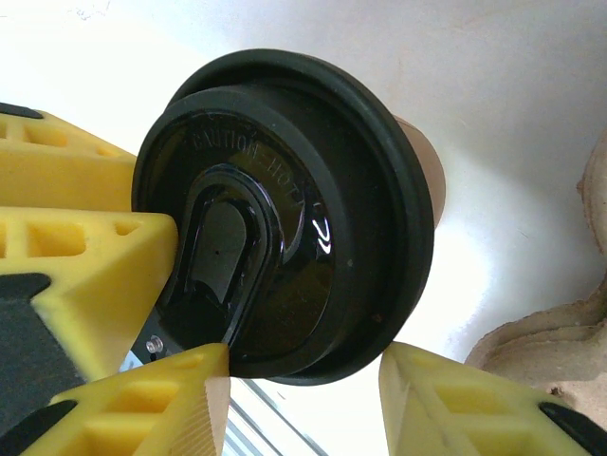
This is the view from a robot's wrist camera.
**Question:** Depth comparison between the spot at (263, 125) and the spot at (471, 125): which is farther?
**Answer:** The spot at (471, 125)

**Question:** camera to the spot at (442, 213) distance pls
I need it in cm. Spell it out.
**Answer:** Sixteen centimetres

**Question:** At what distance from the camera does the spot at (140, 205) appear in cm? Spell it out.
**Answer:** Eleven centimetres

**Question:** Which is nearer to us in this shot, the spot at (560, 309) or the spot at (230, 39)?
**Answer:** The spot at (560, 309)

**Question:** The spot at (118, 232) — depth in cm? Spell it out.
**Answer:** Eight centimetres

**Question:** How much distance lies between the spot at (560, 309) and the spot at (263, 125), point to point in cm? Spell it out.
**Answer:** Ten centimetres

